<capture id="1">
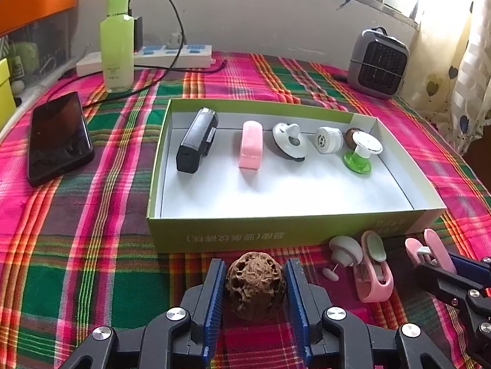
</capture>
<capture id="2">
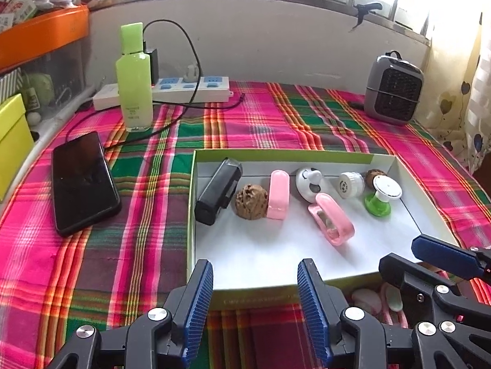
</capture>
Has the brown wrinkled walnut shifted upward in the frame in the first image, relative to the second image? no
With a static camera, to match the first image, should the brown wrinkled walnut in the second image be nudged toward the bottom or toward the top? toward the bottom
